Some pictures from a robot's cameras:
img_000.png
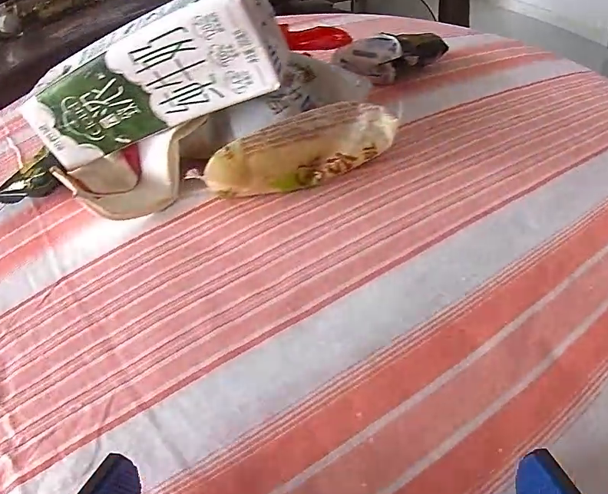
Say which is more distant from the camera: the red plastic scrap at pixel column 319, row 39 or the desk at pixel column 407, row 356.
red plastic scrap

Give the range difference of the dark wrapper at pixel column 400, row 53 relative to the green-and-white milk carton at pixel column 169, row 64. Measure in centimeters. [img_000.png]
9.4

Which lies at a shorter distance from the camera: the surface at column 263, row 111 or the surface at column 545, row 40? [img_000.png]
surface at column 263, row 111

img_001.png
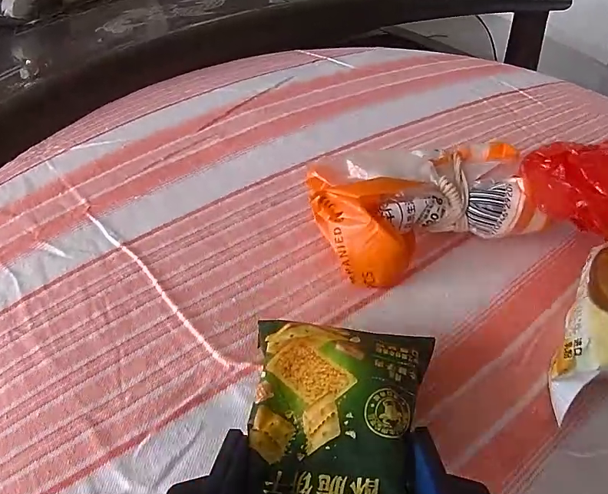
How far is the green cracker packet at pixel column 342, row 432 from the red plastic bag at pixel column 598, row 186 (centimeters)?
11.1

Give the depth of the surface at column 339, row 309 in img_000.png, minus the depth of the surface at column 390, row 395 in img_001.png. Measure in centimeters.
4.9

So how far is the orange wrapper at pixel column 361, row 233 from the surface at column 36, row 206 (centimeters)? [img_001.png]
16.6

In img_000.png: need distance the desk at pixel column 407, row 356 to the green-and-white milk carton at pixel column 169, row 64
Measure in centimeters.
14.5

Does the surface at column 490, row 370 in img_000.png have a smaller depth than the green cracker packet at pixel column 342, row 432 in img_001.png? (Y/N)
N

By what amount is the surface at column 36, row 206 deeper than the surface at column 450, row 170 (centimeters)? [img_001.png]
3.8

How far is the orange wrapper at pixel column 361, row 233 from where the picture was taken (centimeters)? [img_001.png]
15.8

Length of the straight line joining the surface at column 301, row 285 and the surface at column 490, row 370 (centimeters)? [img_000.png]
7.2

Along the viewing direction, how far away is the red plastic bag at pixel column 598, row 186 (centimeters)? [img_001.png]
13.1

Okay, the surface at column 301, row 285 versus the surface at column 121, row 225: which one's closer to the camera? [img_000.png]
surface at column 301, row 285

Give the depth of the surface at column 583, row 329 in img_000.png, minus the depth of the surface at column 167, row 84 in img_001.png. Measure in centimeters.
-17.0

